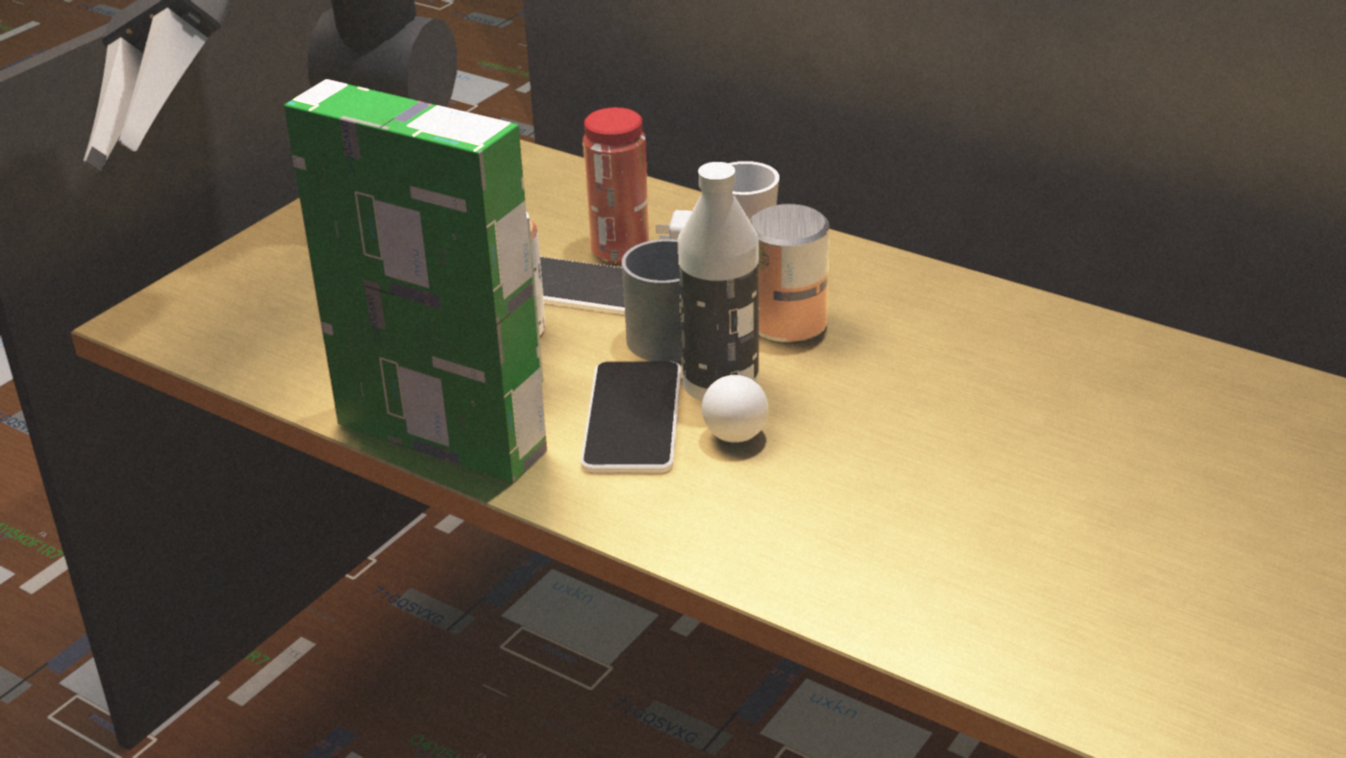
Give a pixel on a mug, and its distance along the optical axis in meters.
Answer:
(653,300), 1.593 meters

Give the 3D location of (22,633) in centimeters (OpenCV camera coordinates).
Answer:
(-82.3, 32.2, 225.5)

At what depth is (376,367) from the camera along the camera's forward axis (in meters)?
1.497

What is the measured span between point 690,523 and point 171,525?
2.737 feet

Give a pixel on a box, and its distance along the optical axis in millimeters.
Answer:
(422, 274), 1410 millimeters

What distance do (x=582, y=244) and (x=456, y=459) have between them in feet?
1.249

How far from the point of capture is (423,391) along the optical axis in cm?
148.2

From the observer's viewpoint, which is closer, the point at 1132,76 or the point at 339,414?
the point at 339,414

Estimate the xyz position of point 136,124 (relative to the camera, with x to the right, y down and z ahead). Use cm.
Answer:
(-41.8, -19.8, 138.8)

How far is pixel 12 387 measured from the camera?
272.3 cm

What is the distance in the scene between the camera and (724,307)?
59.64 inches

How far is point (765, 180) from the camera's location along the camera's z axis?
1.711 m

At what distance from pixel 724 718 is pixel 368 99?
3.208 ft

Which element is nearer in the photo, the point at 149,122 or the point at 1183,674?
the point at 1183,674

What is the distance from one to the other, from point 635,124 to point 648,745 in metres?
0.754

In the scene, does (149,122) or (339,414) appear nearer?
(149,122)

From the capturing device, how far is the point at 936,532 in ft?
4.641

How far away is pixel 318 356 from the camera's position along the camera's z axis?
5.434 ft

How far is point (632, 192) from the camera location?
1.735 meters
